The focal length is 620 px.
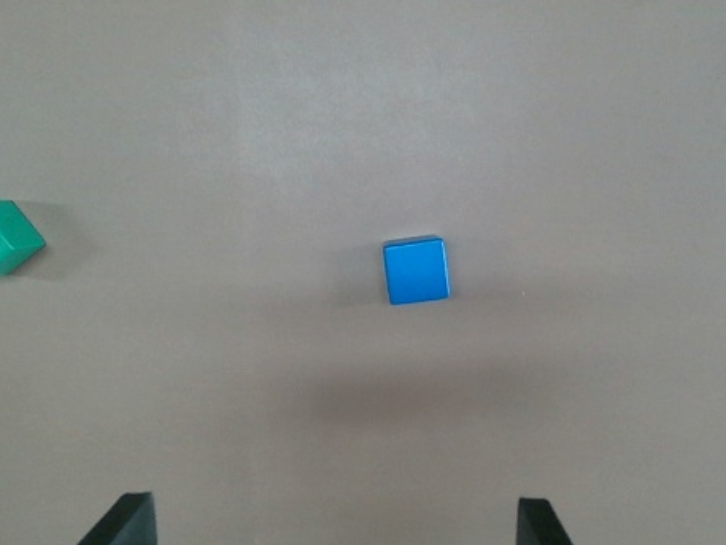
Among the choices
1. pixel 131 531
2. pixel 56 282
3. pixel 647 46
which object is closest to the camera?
pixel 131 531

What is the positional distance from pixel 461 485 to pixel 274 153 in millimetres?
353

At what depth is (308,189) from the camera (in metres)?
0.54

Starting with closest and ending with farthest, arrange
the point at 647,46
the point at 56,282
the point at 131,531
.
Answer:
the point at 131,531, the point at 647,46, the point at 56,282

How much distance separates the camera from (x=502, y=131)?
0.53m

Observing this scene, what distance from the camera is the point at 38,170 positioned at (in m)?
0.55

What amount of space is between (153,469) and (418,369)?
0.885ft

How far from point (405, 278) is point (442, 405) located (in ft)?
0.46

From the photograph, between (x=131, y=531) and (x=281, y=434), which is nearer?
(x=131, y=531)

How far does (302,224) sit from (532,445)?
0.976 feet

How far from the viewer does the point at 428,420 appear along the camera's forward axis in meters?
0.57

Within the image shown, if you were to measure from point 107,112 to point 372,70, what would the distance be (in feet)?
0.76

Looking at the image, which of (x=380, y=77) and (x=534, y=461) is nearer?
(x=380, y=77)

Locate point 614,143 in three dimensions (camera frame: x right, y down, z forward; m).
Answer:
(0.219, -0.112, 0.530)

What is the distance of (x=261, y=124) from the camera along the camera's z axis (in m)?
0.54

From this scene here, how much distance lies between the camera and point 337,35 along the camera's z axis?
52.3cm

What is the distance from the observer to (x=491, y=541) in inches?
23.11

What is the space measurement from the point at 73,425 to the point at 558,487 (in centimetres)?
46.3

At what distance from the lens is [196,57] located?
0.53 m

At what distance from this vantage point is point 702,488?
1.883 ft

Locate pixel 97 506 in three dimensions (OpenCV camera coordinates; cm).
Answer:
(-25.5, 22.5, 59.1)

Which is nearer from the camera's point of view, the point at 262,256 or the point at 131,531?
the point at 131,531

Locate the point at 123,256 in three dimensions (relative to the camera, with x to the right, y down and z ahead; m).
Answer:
(-0.214, -0.014, 0.555)
